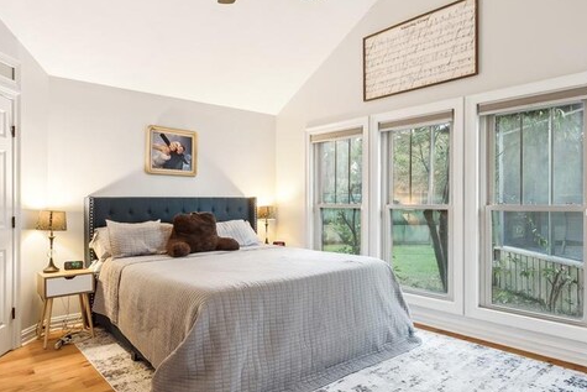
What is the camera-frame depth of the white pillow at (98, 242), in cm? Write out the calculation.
Edge pixels: (98, 227), (102, 261)
True size across the line of sight ≈ 33.8 cm
Size in pixels = √((102 − 98)² + (261 − 227)²) = 34 px
Focal length ≈ 380 px
Distance = focal length × true size / size in pixels = 380 × 33.8 / 34 = 377.8 cm
